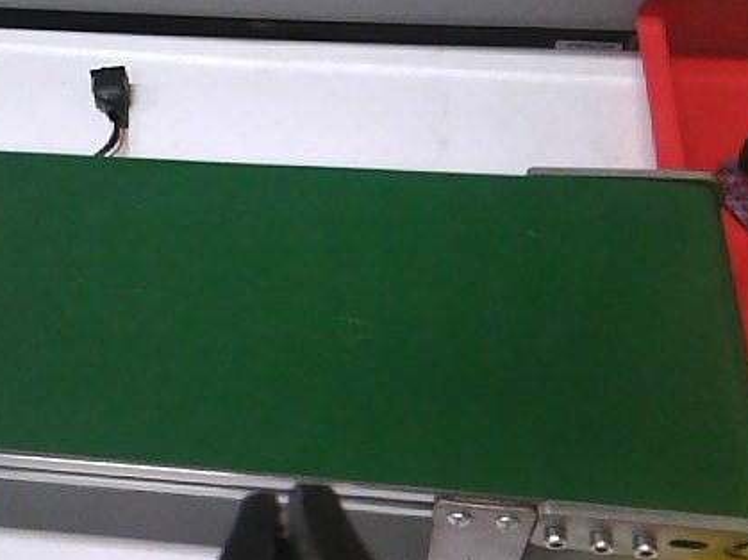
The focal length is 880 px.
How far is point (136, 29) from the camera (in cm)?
56.3
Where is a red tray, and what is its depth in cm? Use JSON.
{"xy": [714, 43], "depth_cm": 50.0}
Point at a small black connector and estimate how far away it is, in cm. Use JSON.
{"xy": [108, 81], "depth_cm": 51.4}
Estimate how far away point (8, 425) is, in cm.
32.1
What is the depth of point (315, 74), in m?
0.527
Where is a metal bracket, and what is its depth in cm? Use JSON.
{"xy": [481, 535], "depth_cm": 30.8}
